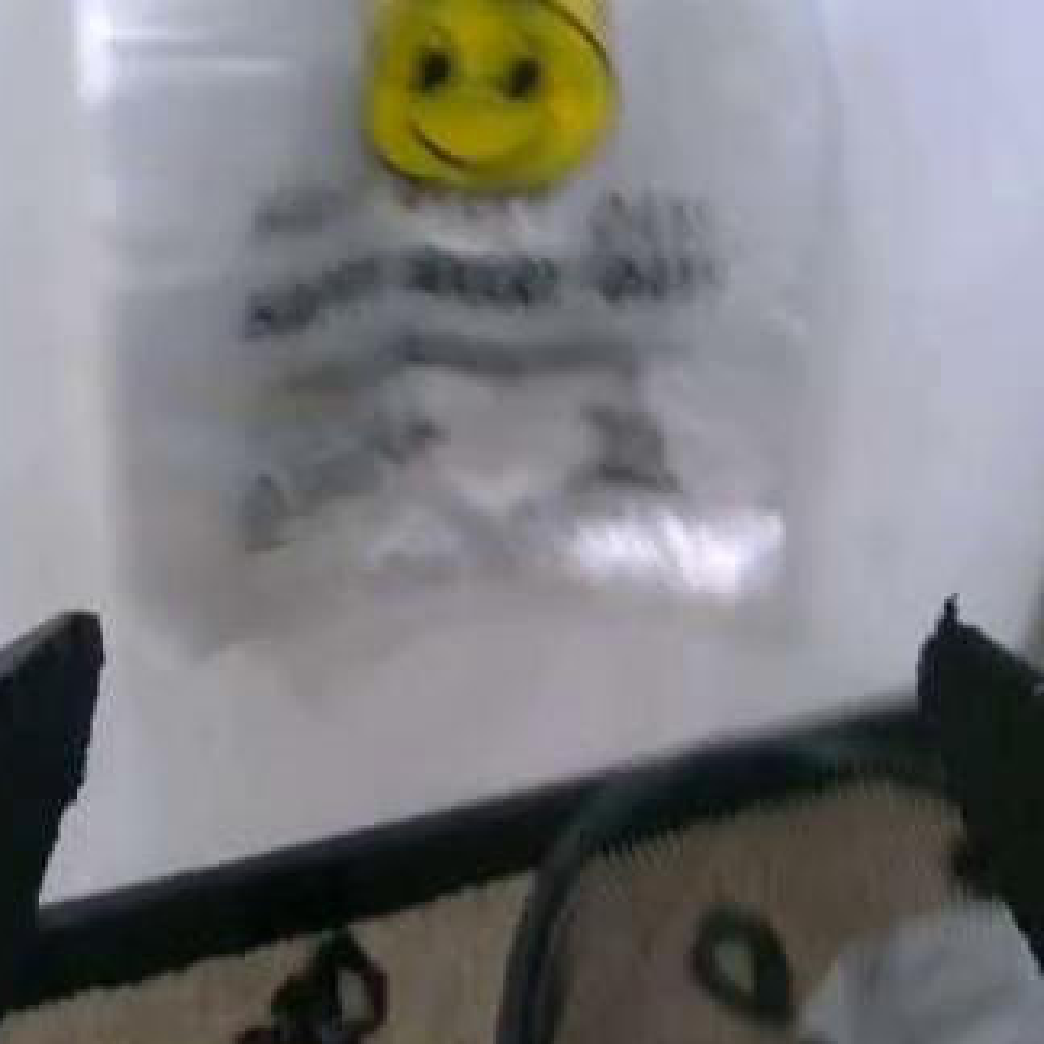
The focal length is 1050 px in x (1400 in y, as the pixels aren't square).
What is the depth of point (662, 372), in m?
0.465
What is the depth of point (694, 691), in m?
0.658
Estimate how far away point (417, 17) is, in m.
0.399
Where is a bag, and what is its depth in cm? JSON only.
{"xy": [465, 159], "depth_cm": 42.3}
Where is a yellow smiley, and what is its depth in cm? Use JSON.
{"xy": [484, 56], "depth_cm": 40.8}
